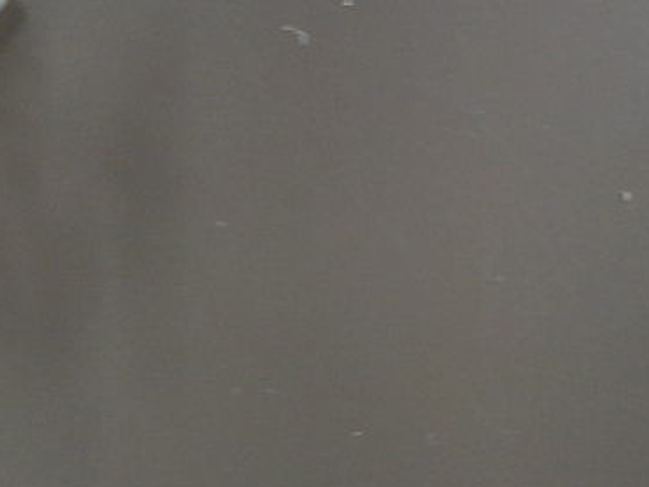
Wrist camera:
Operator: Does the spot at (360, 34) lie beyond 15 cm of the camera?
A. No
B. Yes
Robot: B
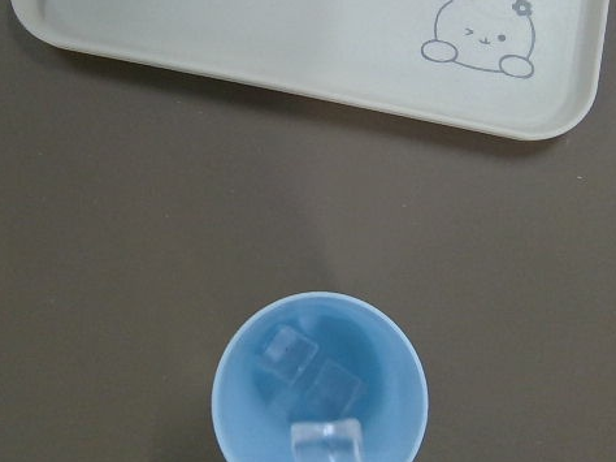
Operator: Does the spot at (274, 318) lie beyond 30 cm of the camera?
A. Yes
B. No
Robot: B
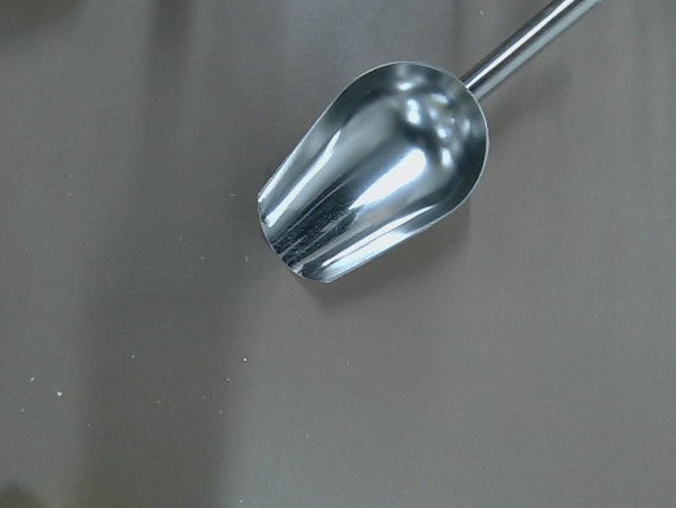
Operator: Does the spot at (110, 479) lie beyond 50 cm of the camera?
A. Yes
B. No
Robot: B
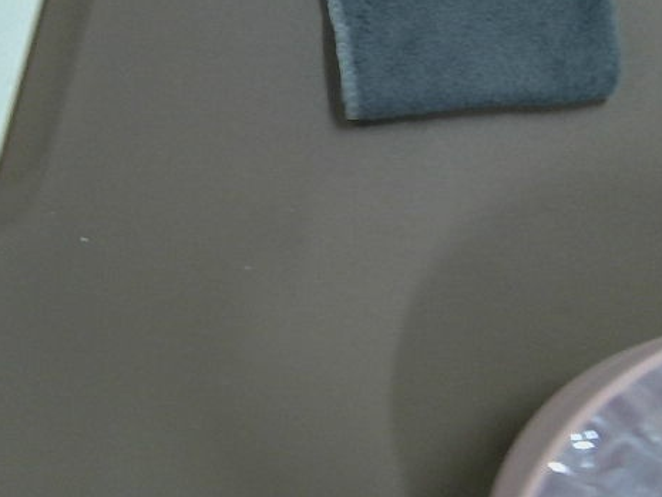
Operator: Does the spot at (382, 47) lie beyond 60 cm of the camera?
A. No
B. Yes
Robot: A
